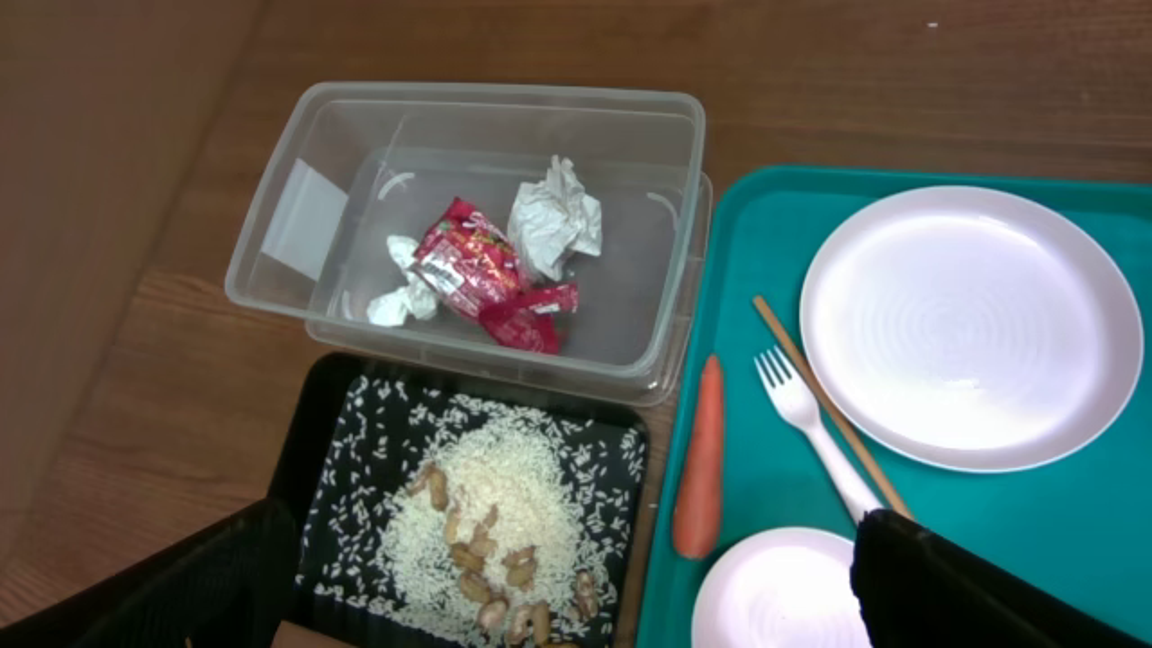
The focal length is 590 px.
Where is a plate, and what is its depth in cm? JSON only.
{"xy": [974, 333], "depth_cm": 37.1}
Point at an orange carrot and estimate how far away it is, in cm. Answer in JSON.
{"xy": [697, 512], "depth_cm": 36.0}
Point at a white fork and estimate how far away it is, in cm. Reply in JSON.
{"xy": [789, 395], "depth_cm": 38.5}
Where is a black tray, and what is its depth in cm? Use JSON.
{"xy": [337, 620], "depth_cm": 41.9}
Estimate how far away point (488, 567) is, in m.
0.396
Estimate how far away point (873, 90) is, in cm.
44.5
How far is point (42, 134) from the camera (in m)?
0.503
